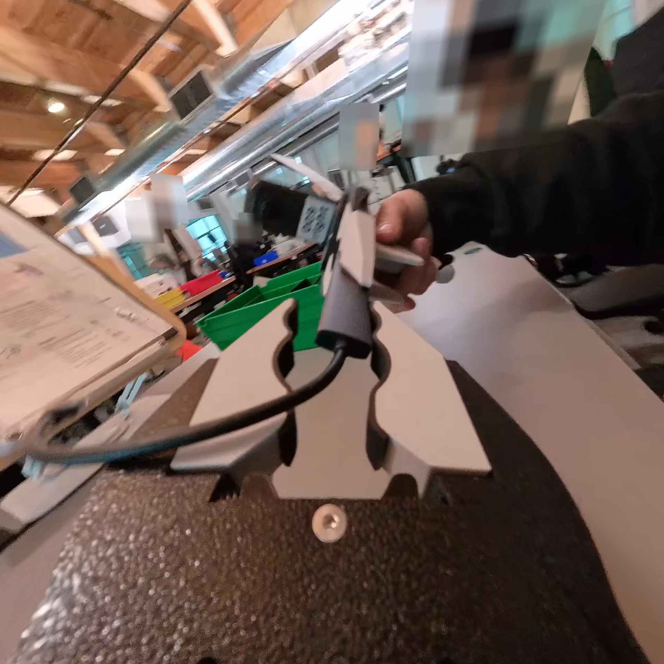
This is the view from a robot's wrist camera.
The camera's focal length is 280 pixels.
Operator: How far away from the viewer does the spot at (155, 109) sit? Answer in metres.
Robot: It's about 3.79 m away.
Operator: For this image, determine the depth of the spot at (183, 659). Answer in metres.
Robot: It's roughly 0.04 m from the lens.
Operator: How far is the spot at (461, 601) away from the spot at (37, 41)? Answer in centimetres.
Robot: Straight line: 478 cm.
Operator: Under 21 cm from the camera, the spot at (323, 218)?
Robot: no
